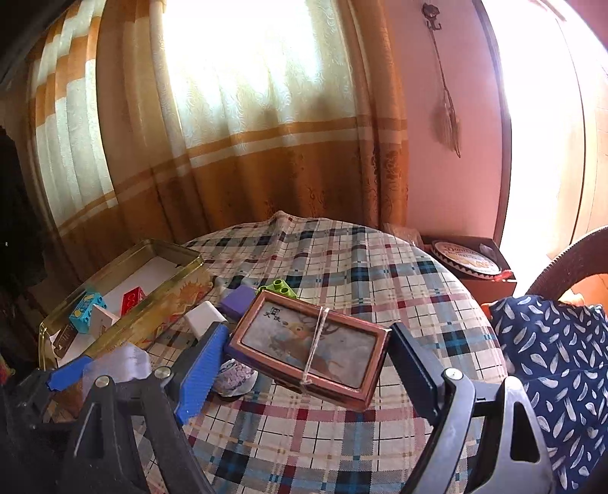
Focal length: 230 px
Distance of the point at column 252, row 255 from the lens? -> About 36.1 cm
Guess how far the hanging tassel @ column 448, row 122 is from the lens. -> About 54.7 cm
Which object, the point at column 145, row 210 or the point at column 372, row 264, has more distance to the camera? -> The point at column 145, row 210
